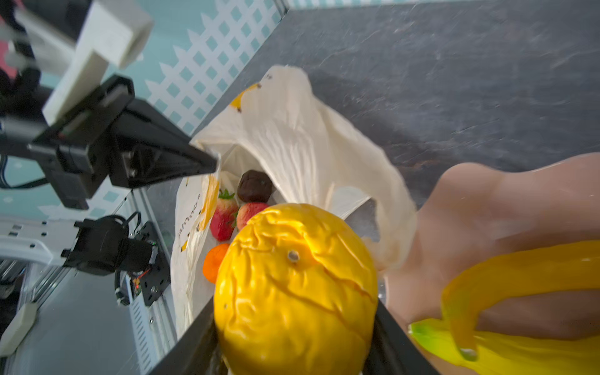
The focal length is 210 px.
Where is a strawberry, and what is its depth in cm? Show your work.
Pixel: (223, 217)
Endpoints: (218, 240), (231, 193)
Size in pixels = √((231 − 218)² + (240 − 193)²) = 49 px
Actual size ≈ 8.5 cm
Distance from the camera = focal length × actual size ÷ size in pixels = 210 × 8.5 ÷ 49 = 36.4 cm
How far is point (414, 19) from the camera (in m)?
0.428
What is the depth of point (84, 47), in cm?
12.7
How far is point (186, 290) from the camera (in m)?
0.246
